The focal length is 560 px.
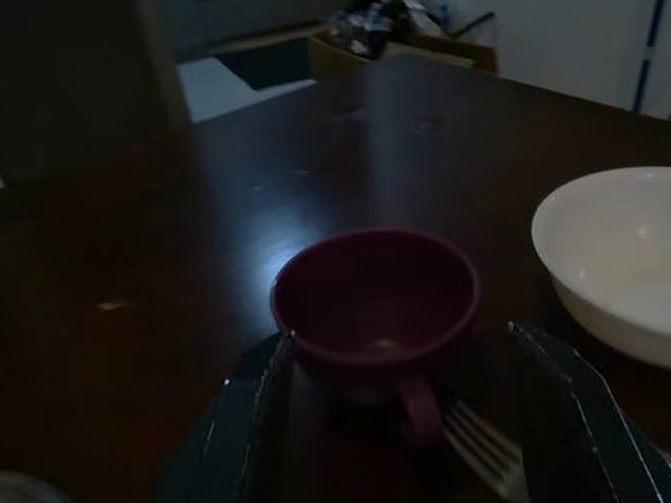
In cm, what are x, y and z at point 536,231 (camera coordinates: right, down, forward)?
(11.0, -1.1, 30.1)

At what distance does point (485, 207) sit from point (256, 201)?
18.9cm

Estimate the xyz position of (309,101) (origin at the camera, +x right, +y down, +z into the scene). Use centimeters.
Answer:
(-3.0, -17.6, 66.8)

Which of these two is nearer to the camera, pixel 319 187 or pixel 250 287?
pixel 250 287

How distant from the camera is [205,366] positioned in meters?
0.317

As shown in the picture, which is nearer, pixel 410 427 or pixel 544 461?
pixel 544 461

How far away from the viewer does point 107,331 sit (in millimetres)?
353

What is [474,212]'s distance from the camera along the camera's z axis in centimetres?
42.3

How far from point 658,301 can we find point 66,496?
32.4 centimetres

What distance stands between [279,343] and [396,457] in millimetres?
169

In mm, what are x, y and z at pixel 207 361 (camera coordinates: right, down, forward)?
(-73, 64, 320)

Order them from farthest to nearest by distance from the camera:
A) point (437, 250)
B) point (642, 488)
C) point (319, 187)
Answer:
point (319, 187)
point (437, 250)
point (642, 488)

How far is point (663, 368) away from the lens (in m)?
0.256

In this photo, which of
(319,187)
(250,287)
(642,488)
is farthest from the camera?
(319,187)

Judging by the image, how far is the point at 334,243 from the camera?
11.72 inches

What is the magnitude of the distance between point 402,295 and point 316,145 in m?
0.297

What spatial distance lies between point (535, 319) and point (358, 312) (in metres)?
0.106

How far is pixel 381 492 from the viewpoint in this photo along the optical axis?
231mm

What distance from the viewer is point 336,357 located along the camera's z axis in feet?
0.750

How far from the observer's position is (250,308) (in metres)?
0.360

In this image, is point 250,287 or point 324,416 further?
point 250,287

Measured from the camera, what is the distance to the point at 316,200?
1.540 ft
